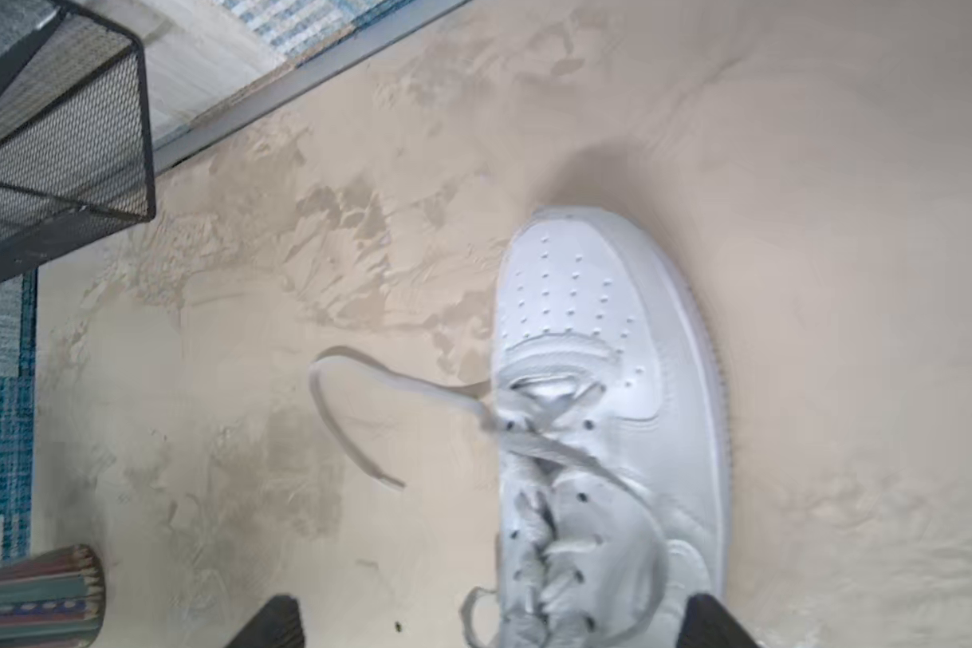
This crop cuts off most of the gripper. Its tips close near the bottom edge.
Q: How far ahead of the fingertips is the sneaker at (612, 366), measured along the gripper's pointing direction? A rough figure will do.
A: About 5 in, forward only.
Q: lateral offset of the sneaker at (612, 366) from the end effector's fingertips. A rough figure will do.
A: 2 in right.
